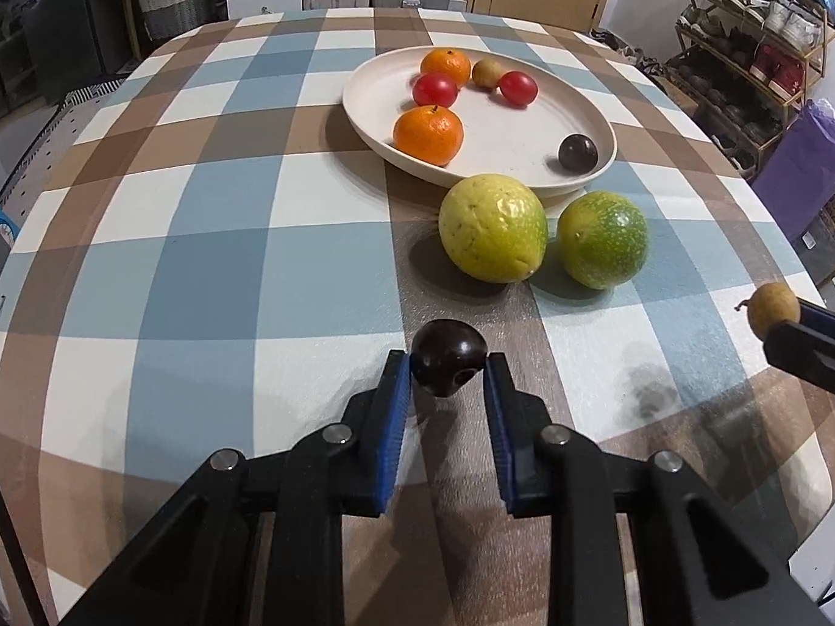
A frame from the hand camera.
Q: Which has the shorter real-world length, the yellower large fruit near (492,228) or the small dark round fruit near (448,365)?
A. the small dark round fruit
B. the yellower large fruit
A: A
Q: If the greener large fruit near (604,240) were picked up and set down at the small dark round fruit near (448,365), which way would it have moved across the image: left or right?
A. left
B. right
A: A
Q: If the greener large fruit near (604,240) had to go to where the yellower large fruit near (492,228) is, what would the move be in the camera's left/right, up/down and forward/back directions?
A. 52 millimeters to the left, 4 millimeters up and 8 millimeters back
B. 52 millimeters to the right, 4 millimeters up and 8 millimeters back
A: A
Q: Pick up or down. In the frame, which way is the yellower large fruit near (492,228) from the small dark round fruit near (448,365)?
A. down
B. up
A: B
